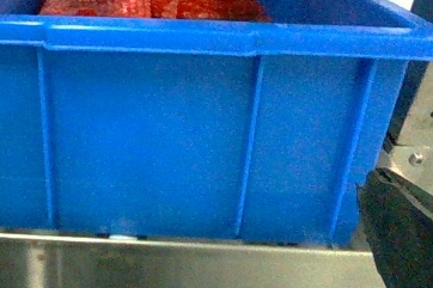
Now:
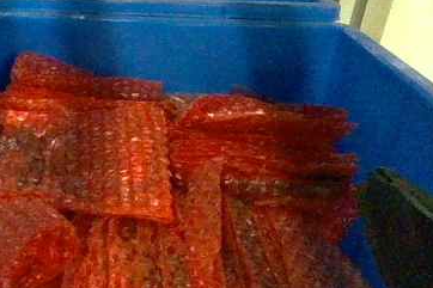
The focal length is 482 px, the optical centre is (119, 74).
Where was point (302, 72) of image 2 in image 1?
out of view
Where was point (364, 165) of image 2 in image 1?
[266, 8]
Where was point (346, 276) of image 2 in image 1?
hidden
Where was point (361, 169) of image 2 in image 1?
[265, 10]
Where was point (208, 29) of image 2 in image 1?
out of view
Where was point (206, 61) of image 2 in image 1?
out of view
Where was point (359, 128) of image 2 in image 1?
out of view
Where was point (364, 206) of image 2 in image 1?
on the gripper
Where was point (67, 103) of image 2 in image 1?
out of view
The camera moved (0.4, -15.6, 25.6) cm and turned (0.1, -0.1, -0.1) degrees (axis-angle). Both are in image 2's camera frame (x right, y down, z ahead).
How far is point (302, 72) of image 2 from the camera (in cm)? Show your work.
Same point in image 1: out of view, so can't triangulate
Depth ≈ 47.5 cm
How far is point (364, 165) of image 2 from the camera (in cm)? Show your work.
Same point in image 1: (266, 8)
Lens distortion: small
Without the rotation = (266, 8) rotated by (-0.1, 0.1, 0.1) degrees = (267, 9)
Parallax in y = 9 - 165 = -156 px
Pixels from centre = 9 - 74 = -65 px
Depth = (focal length * move down - pixels from centre * move ahead) / parallax = (482 * (-15.6) - (-65) * 25.6) / (-156) = (-7519.2 - (-1664)) / (-156) = -5855.2 / (-156) = 37.5 cm
